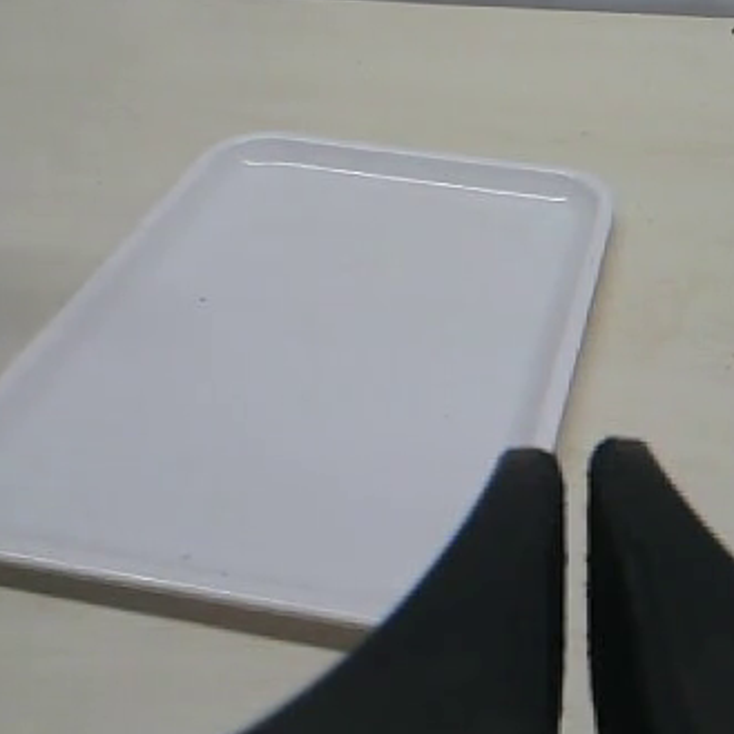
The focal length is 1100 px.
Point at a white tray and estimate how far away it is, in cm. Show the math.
Pixel: (262, 418)
Edge pixels: (47, 326), (559, 416)
Size in the image = sqrt((559 - 47)^2 + (416 - 326)^2) = 520 px
Real size ≈ 19.6 cm
Depth = focal length * real size / size in the image = 1100 * 19.6 / 520 = 41.5 cm
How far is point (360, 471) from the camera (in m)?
0.371
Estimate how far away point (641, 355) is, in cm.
42.0
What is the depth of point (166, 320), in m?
0.432
